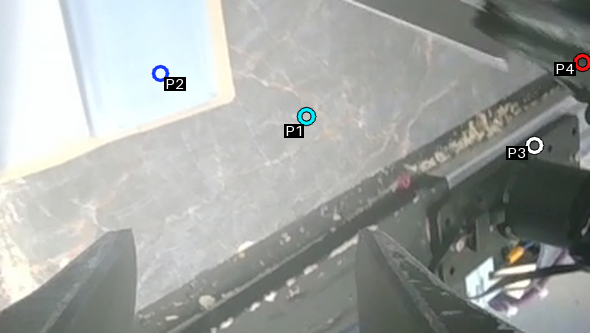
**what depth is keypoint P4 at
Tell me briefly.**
Maybe 225 mm.

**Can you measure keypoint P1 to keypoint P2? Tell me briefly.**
It's about 110 mm.

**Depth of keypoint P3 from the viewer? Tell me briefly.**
Somewhere near 597 mm.

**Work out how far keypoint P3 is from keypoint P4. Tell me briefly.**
About 386 mm apart.

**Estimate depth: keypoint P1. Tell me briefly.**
Somewhere near 428 mm.

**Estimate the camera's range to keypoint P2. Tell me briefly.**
Keypoint P2 sits about 345 mm away.

